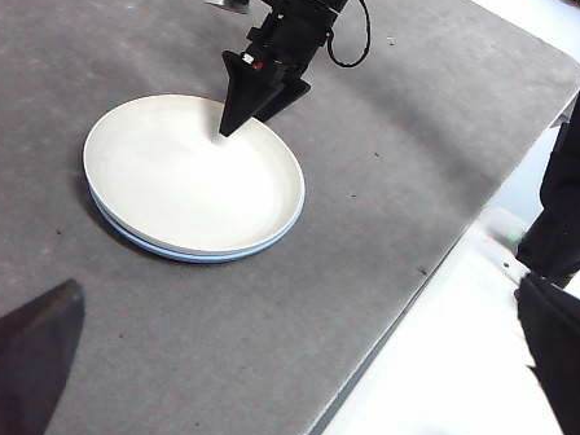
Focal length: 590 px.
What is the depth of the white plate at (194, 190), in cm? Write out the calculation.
Actual size ≈ 19.6 cm
Edges: (87, 177), (302, 177)
Apparent size = 302 - 87 = 215 px
Depth = focal length × actual size / apparent size = 590 × 19.6 / 215 = 53.8 cm
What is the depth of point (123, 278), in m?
0.475
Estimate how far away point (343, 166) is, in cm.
64.8
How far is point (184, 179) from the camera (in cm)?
55.3
